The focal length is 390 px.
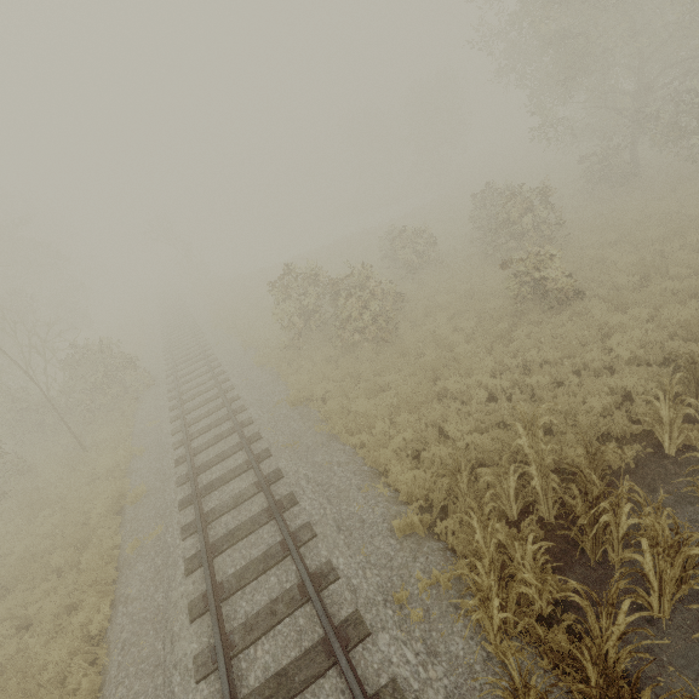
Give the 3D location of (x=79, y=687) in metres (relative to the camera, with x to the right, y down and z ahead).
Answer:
(-4.75, 5.93, 6.64)

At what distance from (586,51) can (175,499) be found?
23502 mm

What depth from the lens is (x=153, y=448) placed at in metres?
12.7

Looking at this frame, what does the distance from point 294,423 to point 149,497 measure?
14.3 ft

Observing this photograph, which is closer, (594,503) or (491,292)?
(594,503)

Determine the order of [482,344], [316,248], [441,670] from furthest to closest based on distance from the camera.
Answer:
[316,248]
[482,344]
[441,670]

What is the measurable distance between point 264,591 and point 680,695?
18.4 feet

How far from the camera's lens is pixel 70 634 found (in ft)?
24.0

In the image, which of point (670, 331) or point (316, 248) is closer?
point (670, 331)

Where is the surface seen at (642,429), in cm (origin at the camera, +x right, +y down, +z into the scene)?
(574, 157, 774)

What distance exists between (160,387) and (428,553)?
14.9 m

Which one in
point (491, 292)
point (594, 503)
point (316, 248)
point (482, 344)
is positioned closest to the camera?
point (594, 503)

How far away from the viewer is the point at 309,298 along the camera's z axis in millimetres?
15848

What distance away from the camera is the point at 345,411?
428 inches

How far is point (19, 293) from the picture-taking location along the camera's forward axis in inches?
919

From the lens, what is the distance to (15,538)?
1106 cm

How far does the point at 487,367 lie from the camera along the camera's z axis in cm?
1064

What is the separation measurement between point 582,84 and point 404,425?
18.9m

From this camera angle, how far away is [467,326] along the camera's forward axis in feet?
43.8

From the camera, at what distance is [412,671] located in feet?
16.0

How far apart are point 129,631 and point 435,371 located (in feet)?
29.9
